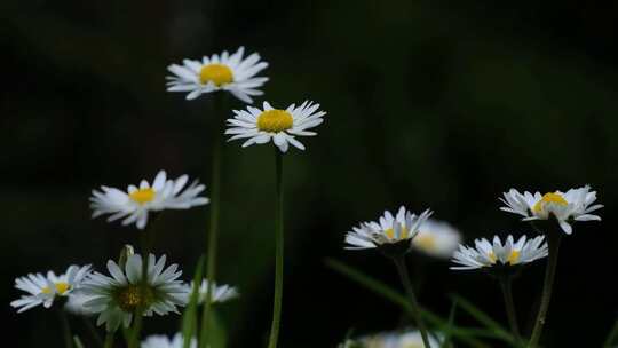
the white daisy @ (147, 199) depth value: 27.5cm.
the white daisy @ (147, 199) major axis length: 2.3cm.
